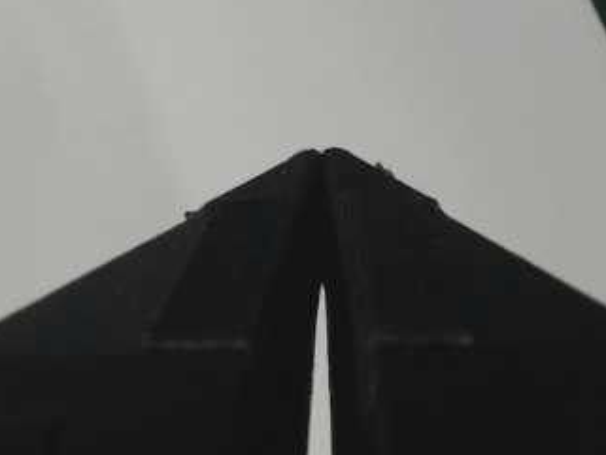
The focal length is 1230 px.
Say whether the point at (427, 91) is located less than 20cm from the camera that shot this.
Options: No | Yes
No
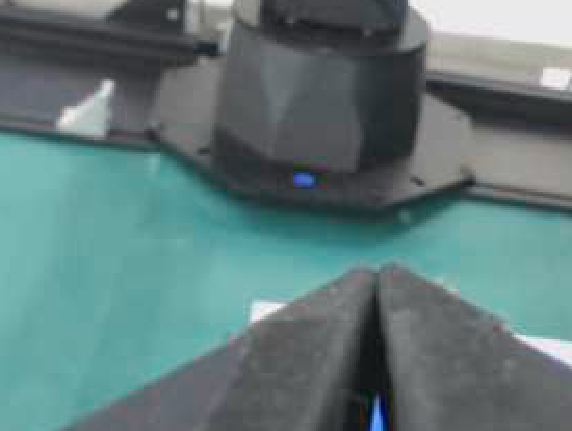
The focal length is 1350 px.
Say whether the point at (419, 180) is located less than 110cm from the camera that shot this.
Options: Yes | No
Yes
